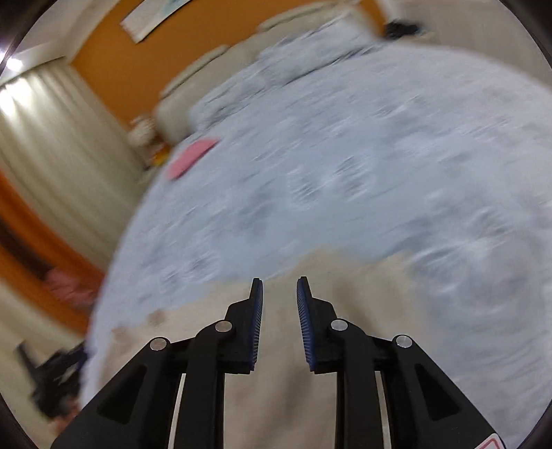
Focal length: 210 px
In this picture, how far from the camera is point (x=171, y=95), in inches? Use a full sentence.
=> The distance from the camera to point (x=171, y=95) is 51.9 in.
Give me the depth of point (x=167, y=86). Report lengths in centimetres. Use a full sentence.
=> The camera is separated from point (x=167, y=86) by 131.6 cm.
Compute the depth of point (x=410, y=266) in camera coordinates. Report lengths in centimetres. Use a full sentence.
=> Point (x=410, y=266) is at a depth of 16.9 cm.
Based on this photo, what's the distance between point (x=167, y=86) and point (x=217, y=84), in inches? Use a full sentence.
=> As the crow flies, point (x=167, y=86) to point (x=217, y=84) is 18.8 in.
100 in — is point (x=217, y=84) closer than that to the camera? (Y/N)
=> Y
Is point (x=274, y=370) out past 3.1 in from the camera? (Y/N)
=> Y
